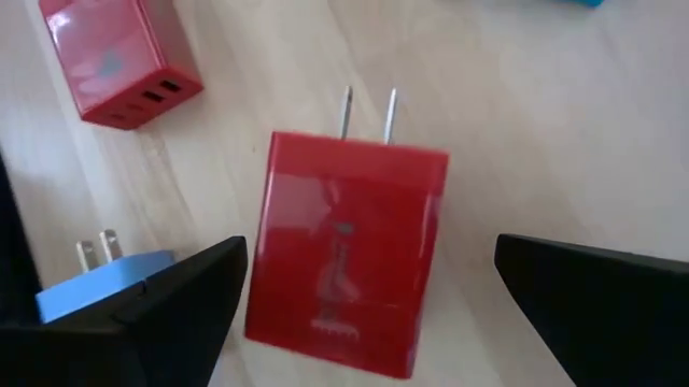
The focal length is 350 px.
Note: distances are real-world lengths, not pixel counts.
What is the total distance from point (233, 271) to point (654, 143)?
0.145 meters

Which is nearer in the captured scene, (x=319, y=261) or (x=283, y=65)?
(x=319, y=261)

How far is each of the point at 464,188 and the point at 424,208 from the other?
0.186ft

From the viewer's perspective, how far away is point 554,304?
0.083 meters

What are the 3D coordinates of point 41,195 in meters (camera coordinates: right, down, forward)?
(-0.154, 0.002, 0.177)

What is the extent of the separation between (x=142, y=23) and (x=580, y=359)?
0.577 ft

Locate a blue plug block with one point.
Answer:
(113, 285)

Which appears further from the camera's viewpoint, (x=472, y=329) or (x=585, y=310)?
(x=472, y=329)

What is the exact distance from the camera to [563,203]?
12.5 cm

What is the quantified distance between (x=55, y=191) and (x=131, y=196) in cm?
4.7

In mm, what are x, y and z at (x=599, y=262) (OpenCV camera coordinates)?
(54, 15, 74)

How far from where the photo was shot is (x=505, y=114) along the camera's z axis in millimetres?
130

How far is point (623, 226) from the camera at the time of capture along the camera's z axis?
0.121 meters

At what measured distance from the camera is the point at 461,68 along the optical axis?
0.440ft

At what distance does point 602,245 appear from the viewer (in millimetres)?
122

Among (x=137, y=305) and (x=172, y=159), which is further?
(x=172, y=159)

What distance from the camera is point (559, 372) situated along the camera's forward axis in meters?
0.123

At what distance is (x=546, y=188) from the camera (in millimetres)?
126

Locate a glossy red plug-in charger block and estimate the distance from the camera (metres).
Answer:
(350, 253), 0.086 metres
